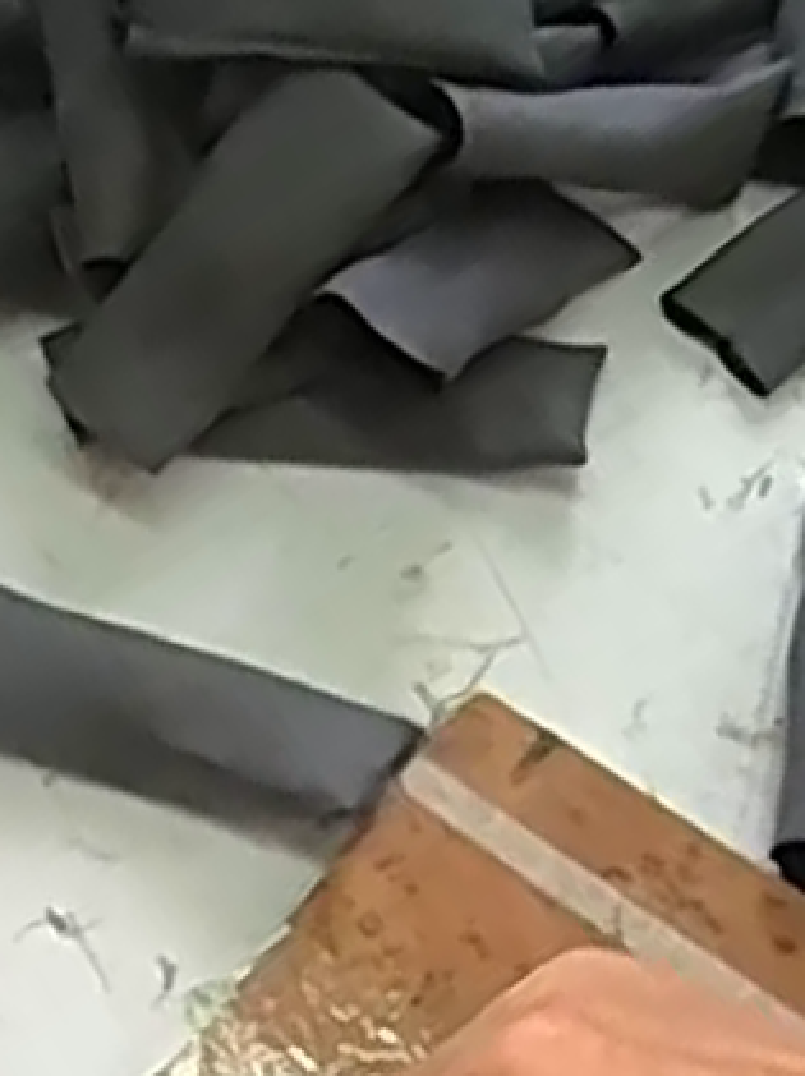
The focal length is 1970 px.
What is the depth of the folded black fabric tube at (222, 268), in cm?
46.8
